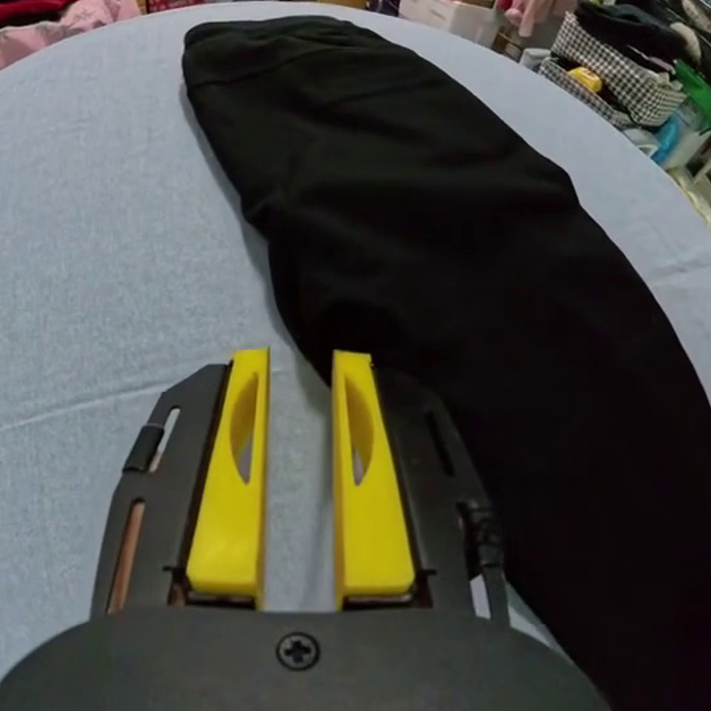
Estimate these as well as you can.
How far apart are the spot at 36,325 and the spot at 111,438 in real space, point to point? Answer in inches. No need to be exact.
3 in
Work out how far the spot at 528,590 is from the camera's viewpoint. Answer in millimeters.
149 mm
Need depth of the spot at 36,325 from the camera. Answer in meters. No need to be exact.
0.15 m
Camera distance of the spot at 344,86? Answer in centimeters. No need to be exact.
25 cm
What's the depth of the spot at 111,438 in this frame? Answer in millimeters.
139 mm
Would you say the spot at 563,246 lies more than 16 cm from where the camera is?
yes
